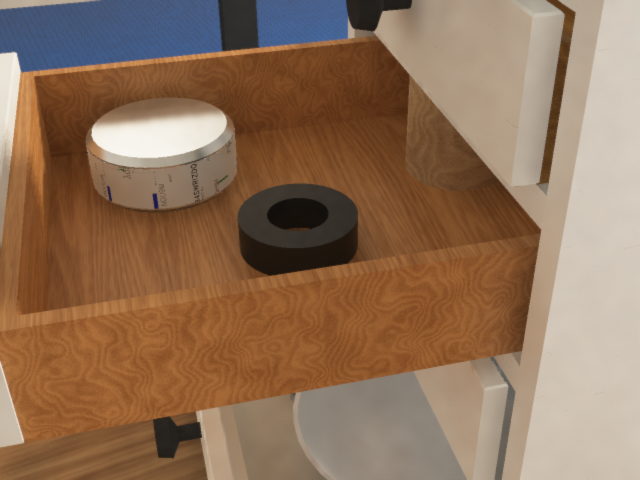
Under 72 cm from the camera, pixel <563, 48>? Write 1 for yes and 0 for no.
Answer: 1
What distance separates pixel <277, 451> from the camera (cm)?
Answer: 56.1
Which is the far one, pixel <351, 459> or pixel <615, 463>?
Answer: pixel <351, 459>
